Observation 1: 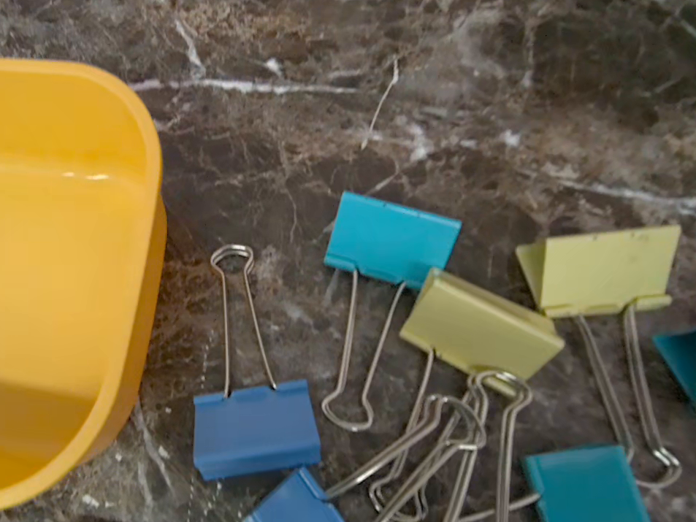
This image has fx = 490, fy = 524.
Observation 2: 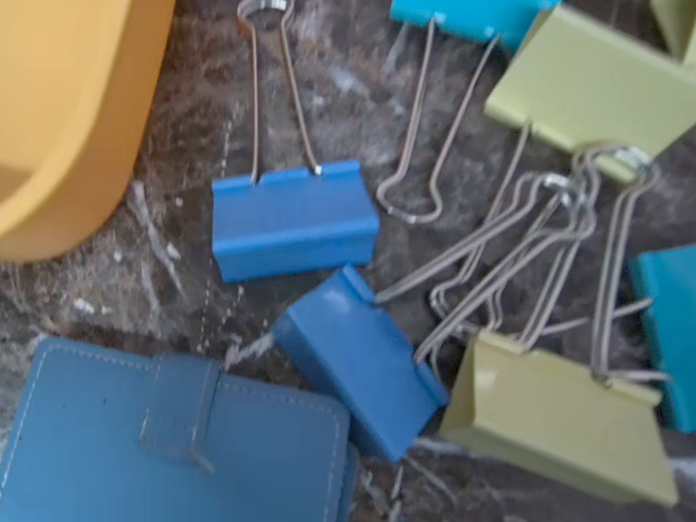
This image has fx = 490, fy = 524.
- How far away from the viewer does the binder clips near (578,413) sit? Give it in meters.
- About 0.159 m
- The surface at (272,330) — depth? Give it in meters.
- About 0.162 m
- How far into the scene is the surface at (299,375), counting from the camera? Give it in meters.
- About 0.166 m
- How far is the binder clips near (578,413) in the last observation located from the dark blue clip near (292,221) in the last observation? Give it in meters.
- About 0.094 m
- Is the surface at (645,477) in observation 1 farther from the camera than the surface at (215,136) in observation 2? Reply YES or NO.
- YES
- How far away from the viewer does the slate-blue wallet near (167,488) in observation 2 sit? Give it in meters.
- About 0.131 m
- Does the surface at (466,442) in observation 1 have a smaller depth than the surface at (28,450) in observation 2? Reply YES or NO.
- NO
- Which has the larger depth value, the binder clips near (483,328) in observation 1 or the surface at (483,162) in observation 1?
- The surface at (483,162) in observation 1
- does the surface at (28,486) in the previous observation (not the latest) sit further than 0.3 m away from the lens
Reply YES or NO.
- NO
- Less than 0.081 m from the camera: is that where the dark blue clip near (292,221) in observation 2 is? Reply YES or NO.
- NO
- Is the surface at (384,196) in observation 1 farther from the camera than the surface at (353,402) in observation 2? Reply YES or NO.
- YES
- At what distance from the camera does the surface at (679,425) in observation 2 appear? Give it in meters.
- About 0.176 m
